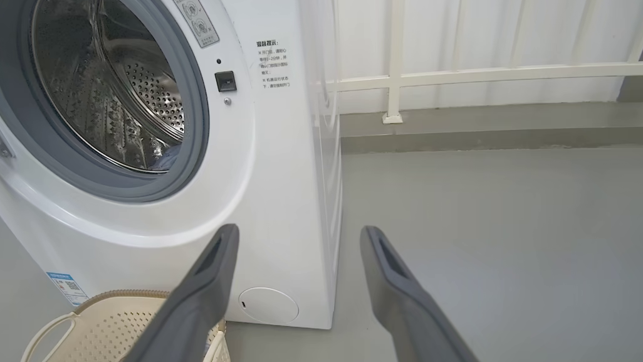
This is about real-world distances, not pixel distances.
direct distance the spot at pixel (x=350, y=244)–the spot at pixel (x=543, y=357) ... 0.390 m
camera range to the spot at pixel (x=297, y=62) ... 0.301 m
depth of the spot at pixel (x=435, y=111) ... 1.252 m
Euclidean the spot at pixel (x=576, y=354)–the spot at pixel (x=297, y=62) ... 0.604 m
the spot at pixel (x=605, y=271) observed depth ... 0.640 m
